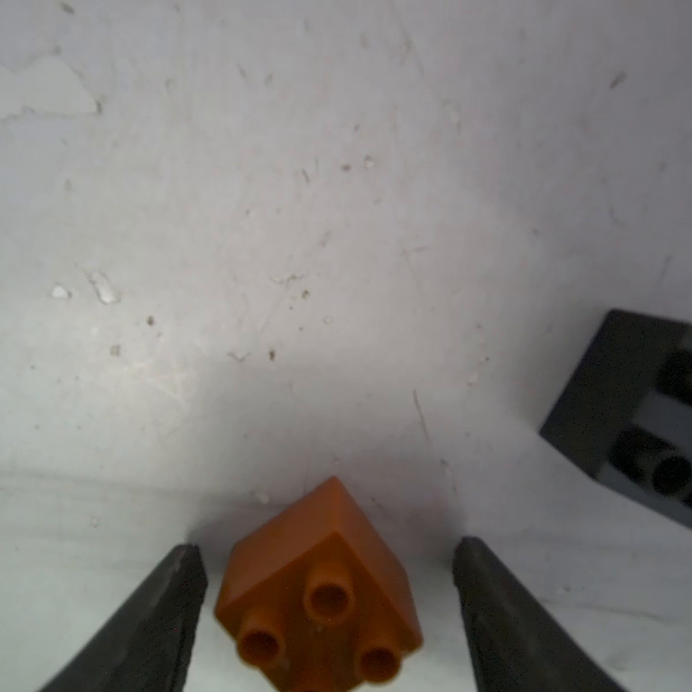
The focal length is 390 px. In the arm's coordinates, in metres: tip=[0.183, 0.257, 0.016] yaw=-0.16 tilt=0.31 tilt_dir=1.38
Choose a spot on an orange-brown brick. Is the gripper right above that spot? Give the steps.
Orange-brown brick: pixel (314, 604)
Where the gripper would land: (327, 562)
Gap right in the image ≈ -0.002 m
Gap up in the image ≈ 0.008 m (measured parallel to the ground, though from here the point appears below the landing spot)
Image right, in the arm's axes = (cos(yaw), sin(yaw)) = (cos(-0.16), sin(-0.16)) = (0.987, -0.159)
Image up, in the arm's axes = (-sin(yaw), cos(yaw)) = (0.159, 0.987)
Move = gap right × image right + gap up × image up = -0.002 × (0.987, -0.159) + 0.008 × (0.159, 0.987) = (-0.001, 0.008) m
Target = tip + move = (0.183, 0.257) + (-0.001, 0.008) = (0.182, 0.265) m
Distance to move = √((-0.001)² + 0.008²) = 0.008 m
Lined up (within 0.02 m)? 0.008 < 0.02, so yes
